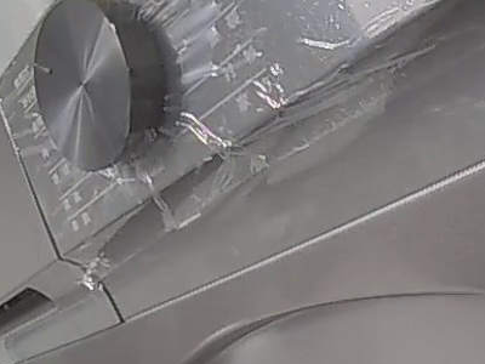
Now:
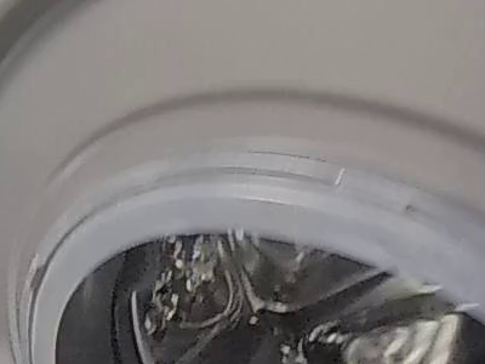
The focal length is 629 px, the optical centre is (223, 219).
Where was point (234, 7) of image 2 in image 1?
[471, 344]
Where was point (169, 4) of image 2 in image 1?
[408, 334]
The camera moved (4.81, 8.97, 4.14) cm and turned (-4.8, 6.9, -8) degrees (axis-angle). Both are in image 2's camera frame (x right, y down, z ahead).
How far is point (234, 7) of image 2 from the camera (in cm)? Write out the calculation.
In image 1: (471, 344)
Lens distortion: too large to triangulate
Estimated depth ≈ 16.3 cm
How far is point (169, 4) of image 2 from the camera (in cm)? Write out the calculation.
In image 1: (408, 334)
Lens distortion: too large to triangulate
Estimated depth ≈ 17.4 cm
